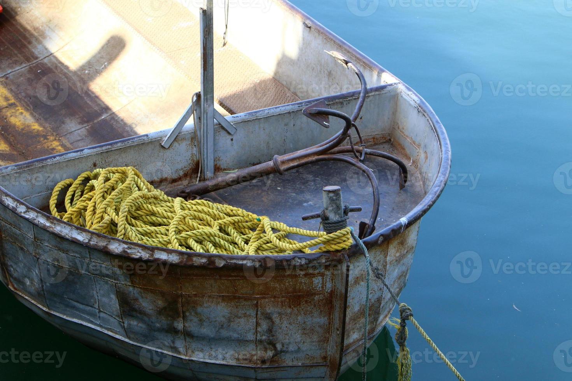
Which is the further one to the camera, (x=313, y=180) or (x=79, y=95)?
(x=79, y=95)

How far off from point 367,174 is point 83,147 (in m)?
2.72

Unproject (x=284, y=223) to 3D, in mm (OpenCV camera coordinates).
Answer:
(-10, 190, 3479)

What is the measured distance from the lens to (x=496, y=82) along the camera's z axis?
680 cm

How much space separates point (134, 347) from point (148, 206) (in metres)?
0.74

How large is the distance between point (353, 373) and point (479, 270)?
1.48 meters

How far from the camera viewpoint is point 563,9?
8367 mm

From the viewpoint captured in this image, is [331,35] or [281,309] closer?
[281,309]

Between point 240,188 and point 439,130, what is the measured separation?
126 cm

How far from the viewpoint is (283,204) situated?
361cm

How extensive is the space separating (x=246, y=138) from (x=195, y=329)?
1390mm

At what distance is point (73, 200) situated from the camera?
3.39m

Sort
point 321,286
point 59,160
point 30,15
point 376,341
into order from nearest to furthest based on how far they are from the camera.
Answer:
point 321,286 → point 59,160 → point 376,341 → point 30,15

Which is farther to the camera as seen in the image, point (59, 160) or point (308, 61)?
point (308, 61)

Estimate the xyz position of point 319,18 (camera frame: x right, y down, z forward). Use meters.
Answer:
(0.46, -2.34, 8.19)

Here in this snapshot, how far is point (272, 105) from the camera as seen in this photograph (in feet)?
15.9

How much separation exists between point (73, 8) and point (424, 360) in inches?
194

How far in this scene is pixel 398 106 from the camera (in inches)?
162

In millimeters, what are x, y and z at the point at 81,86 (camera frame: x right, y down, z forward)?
(-1896, -971, 5602)

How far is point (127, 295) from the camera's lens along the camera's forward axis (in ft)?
9.66

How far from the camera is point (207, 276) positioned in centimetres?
274

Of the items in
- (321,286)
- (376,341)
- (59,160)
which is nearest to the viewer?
(321,286)

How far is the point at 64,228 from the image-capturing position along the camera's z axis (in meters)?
2.85
